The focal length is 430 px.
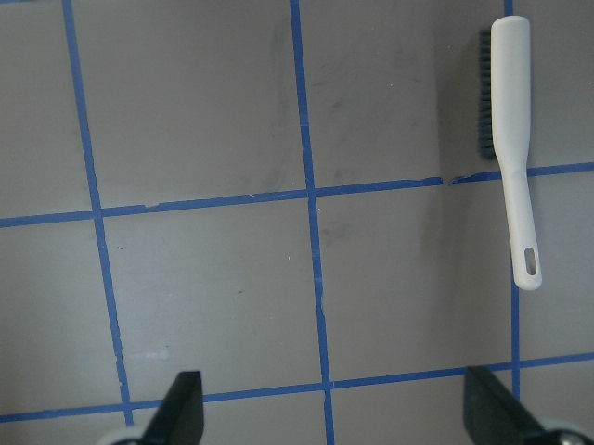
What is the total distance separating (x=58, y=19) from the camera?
455 mm

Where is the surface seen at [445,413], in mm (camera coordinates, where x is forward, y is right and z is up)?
(542, 180, -246)

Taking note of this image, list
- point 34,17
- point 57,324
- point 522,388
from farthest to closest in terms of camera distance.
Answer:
point 522,388 → point 57,324 → point 34,17

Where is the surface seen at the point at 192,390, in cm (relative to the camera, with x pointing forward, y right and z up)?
(13.2, -3.4, -5.3)

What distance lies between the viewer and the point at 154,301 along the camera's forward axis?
50.6cm

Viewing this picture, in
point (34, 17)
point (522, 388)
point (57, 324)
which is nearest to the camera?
point (34, 17)

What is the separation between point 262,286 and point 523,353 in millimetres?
337

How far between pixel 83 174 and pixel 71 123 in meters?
0.057

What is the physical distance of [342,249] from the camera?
1.659ft

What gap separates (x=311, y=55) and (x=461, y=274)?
310 millimetres

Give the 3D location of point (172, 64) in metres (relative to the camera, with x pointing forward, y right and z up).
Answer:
(0.467, -0.142, 0.169)

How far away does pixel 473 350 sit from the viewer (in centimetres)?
53.1

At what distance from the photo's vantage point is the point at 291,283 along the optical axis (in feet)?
1.671

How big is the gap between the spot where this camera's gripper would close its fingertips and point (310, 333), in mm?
368

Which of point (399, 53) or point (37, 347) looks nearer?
point (399, 53)

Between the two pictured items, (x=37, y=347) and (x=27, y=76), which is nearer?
(x=27, y=76)

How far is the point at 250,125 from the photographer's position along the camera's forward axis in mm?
480

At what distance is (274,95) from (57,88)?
236 mm

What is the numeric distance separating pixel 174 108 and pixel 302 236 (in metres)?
0.203

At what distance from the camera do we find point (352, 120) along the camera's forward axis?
0.484 metres

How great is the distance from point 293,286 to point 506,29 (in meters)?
0.355

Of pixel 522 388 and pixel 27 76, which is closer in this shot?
pixel 27 76

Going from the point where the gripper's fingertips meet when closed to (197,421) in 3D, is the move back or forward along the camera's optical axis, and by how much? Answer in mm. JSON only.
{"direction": "back", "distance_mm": 23}

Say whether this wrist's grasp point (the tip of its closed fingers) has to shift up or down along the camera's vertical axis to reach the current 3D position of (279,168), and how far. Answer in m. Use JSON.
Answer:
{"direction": "up", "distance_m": 0.119}

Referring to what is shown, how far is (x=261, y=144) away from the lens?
0.484 meters

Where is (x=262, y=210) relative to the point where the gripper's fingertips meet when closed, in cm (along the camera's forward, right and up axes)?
(33.6, -5.7, 7.0)

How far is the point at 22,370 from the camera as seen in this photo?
20.17 inches
